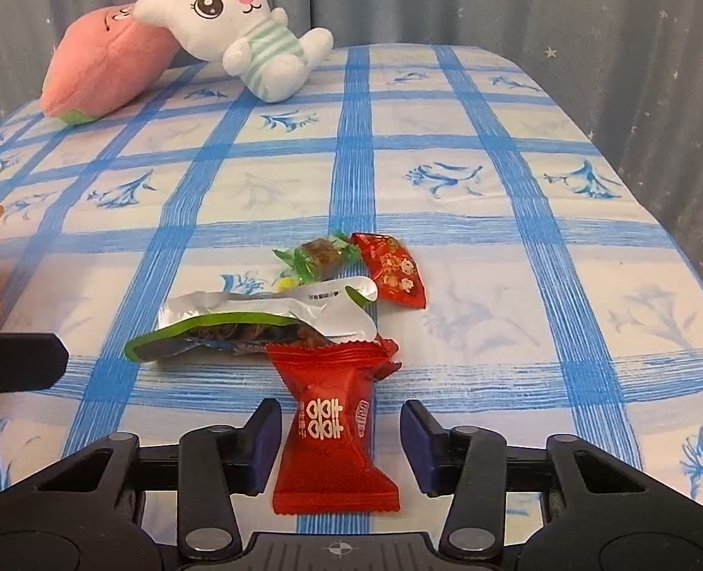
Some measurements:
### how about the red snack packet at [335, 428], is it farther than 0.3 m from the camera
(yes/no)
No

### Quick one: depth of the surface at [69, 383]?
It's about 0.196 m away.

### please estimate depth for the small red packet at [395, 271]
Its depth is about 0.221 m.

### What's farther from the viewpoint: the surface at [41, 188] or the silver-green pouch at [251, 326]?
The surface at [41, 188] is further away.

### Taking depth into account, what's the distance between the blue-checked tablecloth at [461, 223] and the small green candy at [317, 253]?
Estimated: 0.093 m.

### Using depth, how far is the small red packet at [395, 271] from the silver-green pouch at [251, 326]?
It comes to 0.076 m.

